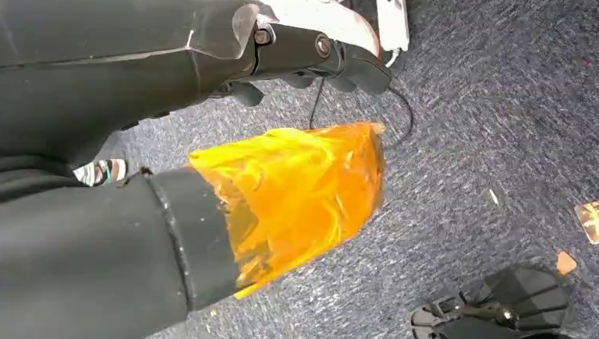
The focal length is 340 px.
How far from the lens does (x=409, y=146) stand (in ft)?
1.932

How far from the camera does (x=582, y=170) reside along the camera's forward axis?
17.26 inches

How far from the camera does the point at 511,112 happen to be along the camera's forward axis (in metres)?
0.497

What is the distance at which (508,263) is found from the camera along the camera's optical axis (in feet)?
1.570

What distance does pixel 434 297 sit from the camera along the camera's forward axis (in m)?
0.536

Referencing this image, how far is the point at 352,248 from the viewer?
63.5 centimetres

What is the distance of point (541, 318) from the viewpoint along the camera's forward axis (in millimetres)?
437

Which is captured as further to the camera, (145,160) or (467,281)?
(145,160)

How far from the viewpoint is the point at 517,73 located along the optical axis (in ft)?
1.634

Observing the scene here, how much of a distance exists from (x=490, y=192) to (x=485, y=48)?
23.4 cm

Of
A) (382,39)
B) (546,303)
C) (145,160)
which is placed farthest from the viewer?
(145,160)

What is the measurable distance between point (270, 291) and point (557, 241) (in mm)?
543

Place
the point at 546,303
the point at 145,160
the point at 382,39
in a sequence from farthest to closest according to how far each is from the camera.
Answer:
the point at 145,160
the point at 382,39
the point at 546,303

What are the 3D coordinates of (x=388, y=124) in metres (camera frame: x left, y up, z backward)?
(-0.167, 0.085, -0.619)

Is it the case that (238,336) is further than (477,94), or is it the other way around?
(238,336)

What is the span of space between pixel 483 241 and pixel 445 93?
248 millimetres

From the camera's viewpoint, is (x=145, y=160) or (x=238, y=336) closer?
(x=238, y=336)

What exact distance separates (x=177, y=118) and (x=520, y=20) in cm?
89.9

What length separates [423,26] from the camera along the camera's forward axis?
59.6 cm

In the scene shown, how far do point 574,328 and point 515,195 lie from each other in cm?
18.5

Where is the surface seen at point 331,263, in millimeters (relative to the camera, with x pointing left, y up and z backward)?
(-63, -185, -660)

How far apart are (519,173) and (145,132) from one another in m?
1.082

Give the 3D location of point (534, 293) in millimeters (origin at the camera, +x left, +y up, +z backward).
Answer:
(-323, -170, -447)
